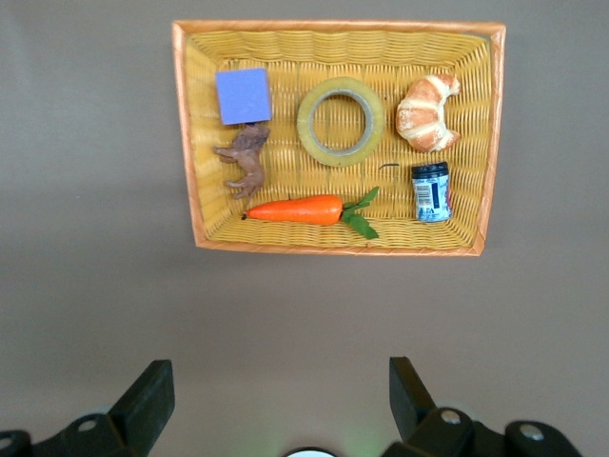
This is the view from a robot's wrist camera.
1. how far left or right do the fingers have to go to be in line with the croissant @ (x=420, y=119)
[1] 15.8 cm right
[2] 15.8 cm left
[1]
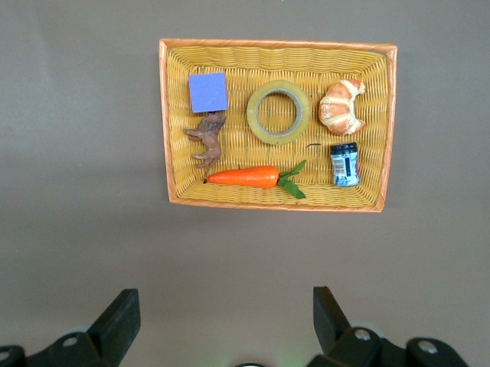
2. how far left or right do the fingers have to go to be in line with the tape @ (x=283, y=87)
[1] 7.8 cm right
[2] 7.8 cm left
[1]
